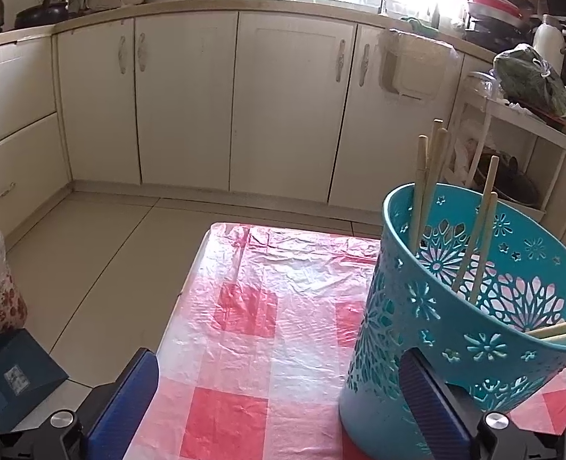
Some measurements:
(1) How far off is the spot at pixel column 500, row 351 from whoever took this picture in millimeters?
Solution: 93 mm or so.
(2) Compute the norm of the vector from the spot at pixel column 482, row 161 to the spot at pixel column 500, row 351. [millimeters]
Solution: roughly 1099 mm
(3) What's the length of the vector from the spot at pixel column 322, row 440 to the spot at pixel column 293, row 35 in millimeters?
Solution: roughly 1044 mm
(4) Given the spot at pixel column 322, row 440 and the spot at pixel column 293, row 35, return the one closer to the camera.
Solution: That would be the spot at pixel column 322, row 440.
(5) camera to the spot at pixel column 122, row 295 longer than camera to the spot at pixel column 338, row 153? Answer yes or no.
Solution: No
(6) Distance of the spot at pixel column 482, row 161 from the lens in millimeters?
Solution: Roughly 963 mm.
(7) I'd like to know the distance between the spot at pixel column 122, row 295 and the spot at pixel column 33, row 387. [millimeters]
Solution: Approximately 376 mm.
